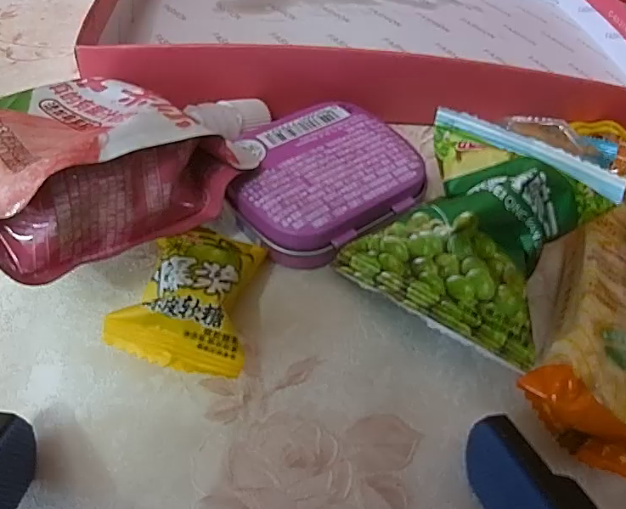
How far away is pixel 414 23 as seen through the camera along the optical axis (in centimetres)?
24.9

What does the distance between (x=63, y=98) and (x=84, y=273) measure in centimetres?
4.9

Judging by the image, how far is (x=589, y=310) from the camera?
0.364ft

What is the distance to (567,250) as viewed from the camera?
0.473 feet

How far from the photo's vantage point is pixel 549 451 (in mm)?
114

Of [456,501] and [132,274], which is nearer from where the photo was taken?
[456,501]

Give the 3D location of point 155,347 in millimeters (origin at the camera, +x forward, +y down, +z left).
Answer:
(108, 20, 34)

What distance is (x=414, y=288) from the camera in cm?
12.6

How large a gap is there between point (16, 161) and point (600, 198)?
0.479ft

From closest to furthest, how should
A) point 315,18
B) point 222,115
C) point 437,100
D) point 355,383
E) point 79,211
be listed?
1. point 79,211
2. point 355,383
3. point 222,115
4. point 437,100
5. point 315,18

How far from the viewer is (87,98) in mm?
125

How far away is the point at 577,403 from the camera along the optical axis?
0.098m

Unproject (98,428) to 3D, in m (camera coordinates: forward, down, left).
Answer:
(0.106, 0.040, 0.048)

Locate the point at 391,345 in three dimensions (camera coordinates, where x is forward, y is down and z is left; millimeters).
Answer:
(129, 23, -20)

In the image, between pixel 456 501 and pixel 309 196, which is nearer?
pixel 456 501

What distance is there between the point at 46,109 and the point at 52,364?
66 millimetres

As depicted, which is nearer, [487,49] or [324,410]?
[324,410]

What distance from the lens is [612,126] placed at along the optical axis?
182mm

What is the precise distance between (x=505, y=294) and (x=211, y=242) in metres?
0.072

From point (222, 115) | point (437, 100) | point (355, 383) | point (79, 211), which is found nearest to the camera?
point (79, 211)

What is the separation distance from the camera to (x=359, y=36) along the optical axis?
0.231 metres

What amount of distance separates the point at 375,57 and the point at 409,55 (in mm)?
12

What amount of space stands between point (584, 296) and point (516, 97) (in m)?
0.095
